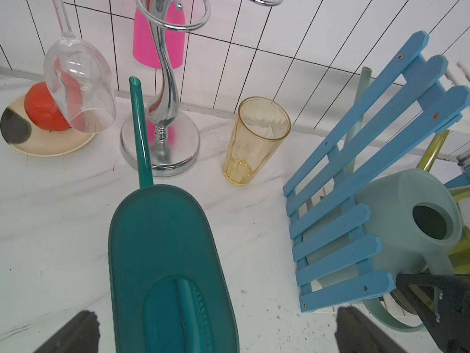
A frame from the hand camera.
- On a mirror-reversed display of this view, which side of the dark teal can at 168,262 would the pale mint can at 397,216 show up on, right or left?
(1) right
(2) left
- 2
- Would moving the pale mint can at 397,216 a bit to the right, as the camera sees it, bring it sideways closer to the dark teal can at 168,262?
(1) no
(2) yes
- 1
